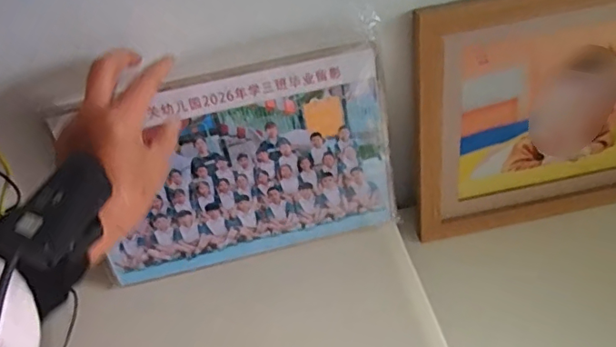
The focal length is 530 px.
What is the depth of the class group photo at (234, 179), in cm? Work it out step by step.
Edges: (109, 256), (392, 190)
Actual span ≈ 28.4 cm
Span in the image = sqrt((392 - 109)^2 + (256 - 190)^2) = 291 px
Depth = focal length * actual span / span in the image = 530 * 28.4 / 291 = 51.7 cm
